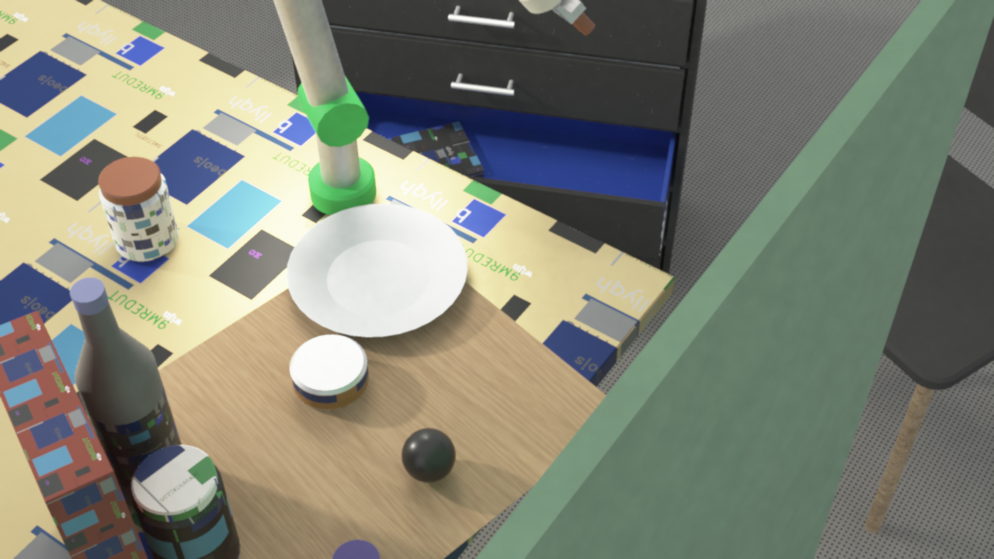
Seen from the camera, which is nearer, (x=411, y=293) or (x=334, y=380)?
(x=334, y=380)

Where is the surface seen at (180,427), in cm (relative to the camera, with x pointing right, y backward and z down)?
(-34.4, -145.4, 16.1)

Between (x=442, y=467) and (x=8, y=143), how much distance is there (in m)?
0.799

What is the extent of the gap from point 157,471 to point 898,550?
1592 millimetres

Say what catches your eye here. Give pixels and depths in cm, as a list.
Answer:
- bottle [119,387]: 124.1 cm
- jar [184,505]: 122.5 cm

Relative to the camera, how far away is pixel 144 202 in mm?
1553

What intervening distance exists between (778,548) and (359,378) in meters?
0.495

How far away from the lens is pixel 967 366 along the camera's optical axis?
2.112 m

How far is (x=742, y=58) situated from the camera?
3.357 metres

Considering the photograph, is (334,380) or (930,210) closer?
(334,380)

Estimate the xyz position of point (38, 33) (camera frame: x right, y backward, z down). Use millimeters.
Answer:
(-659, -1920, -353)

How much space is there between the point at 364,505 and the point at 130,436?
9.87 inches

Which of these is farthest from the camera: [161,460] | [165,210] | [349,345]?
[165,210]

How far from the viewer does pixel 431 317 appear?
5.021 feet

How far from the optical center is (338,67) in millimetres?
1528

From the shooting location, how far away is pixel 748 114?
3.215 m

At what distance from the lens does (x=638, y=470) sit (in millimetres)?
788

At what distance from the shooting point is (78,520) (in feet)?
3.539
